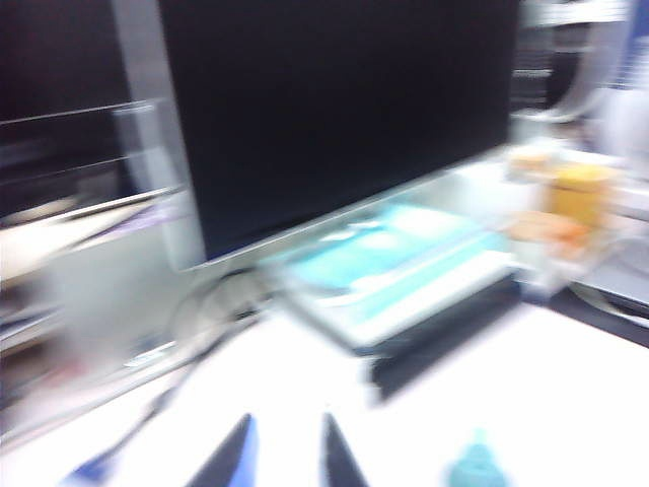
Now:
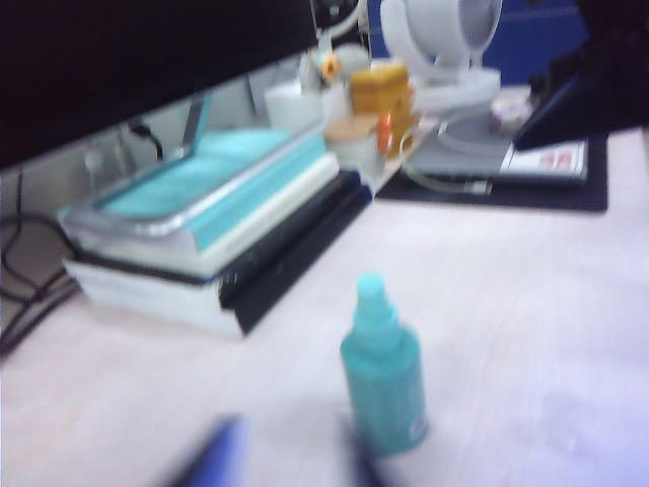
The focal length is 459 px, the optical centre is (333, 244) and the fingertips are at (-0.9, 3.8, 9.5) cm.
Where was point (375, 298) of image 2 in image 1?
[482, 450]
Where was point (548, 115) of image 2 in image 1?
out of view
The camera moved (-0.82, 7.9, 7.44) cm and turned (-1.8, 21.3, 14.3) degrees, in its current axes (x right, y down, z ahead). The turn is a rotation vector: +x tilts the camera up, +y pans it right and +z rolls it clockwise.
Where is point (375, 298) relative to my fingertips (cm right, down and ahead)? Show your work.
Match in image 1: (482, 450)
Lens distortion: small
Without the rotation = (482, 450) rotated by (1.8, -21.3, -14.3) degrees = (348, 401)
Parallax in y = 401 - 298 = 103 px
Pixels from centre = 401 - 244 = 157 px
Depth = (focal length × move down - pixels from centre × move ahead) / parallax = (459 × 7.9 - 157 × 7.44) / 103 = (3626.1 - 1168.08) / 103 = 2458.02 / 103 = 23.9 cm
Right of the camera = (x - centre x) × depth / focal length = (375 - 333) × 23.9 / 459 = 2.2 cm
Down from the camera = (y - centre y) × depth / focal length = (298 - 244) × 23.9 / 459 = 2.8 cm
From the fingertips = (right, down, depth) - fingertips = (2.2, 2.8, 23.9) - (-0.9, 3.8, 9.5) = (3.1, -1.0, 14.4) cm
If I closed now, would that point be between the fingertips? no
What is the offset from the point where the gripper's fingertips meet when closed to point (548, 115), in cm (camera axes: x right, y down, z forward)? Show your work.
Match in image 1: out of view, so can't triangulate
Depth by eye ≈ 28.8 cm
Right of the camera = (x - centre x) × depth / focal length = (548 - 333) × 28.8 / 459 = 13.5 cm
Down from the camera = (y - centre y) × depth / focal length = (115 - 244) × 28.8 / 459 = -8.1 cm
From the fingertips = (right, down, depth) - fingertips = (13.5, -8.1, 28.8) - (-0.9, 3.8, 9.5) = (14.4, -11.9, 19.3) cm
If I closed now, would that point be between the fingertips? no
